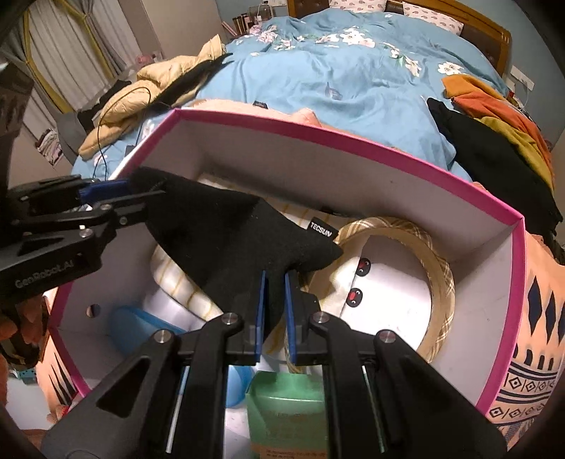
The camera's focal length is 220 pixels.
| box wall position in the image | [318, 138] |
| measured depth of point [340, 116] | 418 millimetres. |
